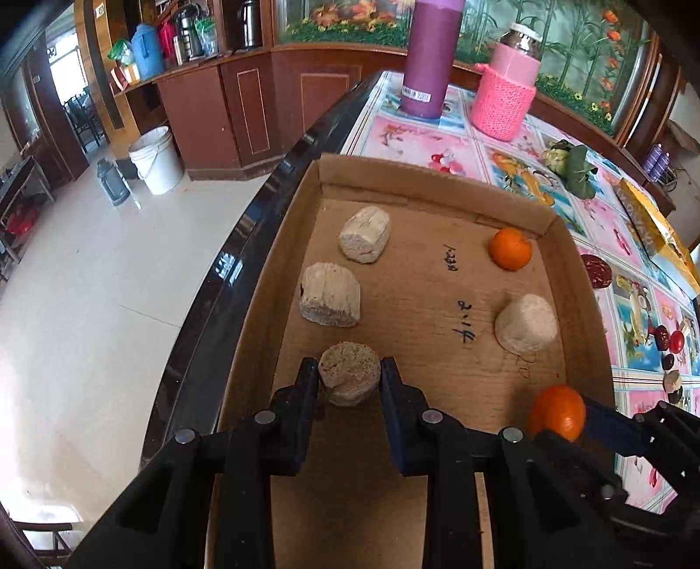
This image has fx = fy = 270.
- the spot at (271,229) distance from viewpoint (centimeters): 18.9
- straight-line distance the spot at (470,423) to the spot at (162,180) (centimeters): 182.8
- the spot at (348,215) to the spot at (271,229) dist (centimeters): 5.8
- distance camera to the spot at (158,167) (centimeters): 117.0
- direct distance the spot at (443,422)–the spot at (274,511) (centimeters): 9.8
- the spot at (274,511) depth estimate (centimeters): 9.8
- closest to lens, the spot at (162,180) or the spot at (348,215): spot at (348,215)
